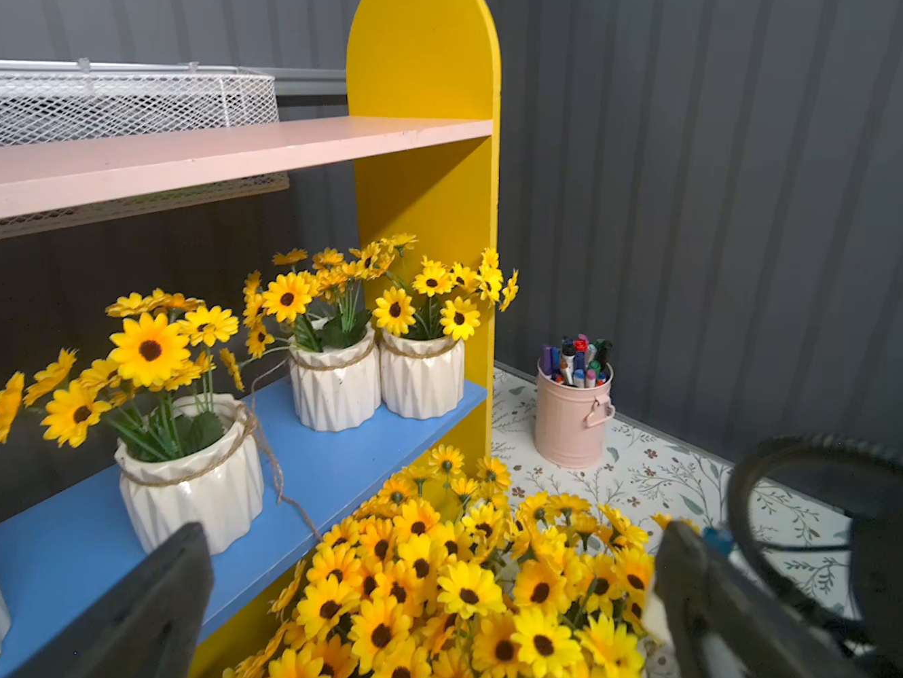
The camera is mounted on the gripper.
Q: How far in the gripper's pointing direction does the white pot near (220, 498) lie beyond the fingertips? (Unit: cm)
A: ~16.2 cm
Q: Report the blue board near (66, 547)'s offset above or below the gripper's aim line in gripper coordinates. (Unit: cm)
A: down 23.1 cm
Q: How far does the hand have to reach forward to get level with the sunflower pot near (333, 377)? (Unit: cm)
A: ~28.6 cm
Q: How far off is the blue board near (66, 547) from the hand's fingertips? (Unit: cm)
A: ~39.2 cm
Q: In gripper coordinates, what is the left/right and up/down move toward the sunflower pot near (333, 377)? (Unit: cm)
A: left 9.2 cm / down 18.0 cm
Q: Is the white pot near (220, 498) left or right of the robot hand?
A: left
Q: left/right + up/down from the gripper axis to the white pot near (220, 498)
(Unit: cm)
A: left 14.9 cm / down 18.5 cm
